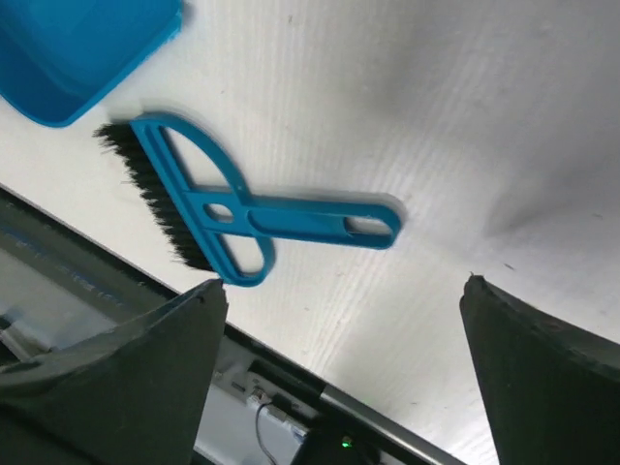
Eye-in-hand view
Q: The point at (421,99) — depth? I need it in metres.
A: Around 0.130 m.
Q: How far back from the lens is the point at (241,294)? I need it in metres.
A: 0.282 m or so.
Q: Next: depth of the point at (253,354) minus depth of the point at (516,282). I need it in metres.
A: The point at (253,354) is 0.187 m farther back.
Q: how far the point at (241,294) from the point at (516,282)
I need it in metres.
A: Straight line: 0.179 m.
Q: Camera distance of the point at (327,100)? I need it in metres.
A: Looks like 0.149 m.
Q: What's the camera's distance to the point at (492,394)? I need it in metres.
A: Maybe 0.112 m.
